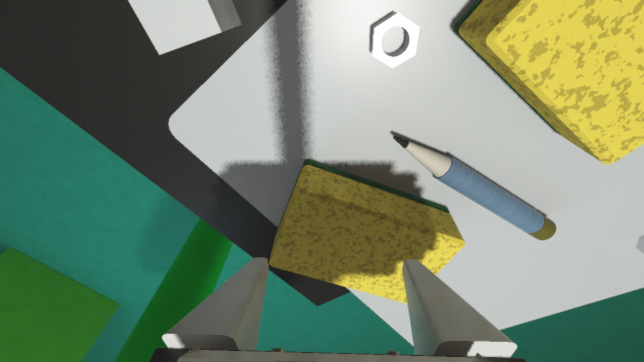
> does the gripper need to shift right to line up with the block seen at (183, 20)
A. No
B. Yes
A. No
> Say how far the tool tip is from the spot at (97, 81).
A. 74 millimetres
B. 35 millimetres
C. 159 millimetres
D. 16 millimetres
C. 159 millimetres
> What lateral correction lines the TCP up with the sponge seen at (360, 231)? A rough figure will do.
right by 15 millimetres
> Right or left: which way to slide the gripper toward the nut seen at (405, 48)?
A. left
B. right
B. right
